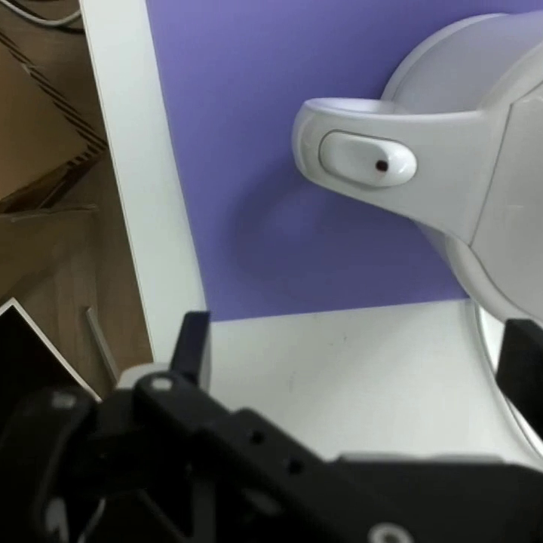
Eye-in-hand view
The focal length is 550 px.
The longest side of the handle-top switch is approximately 0.04 meters.
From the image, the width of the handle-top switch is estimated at 0.02 meters.
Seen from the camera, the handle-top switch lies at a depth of 0.20 meters.
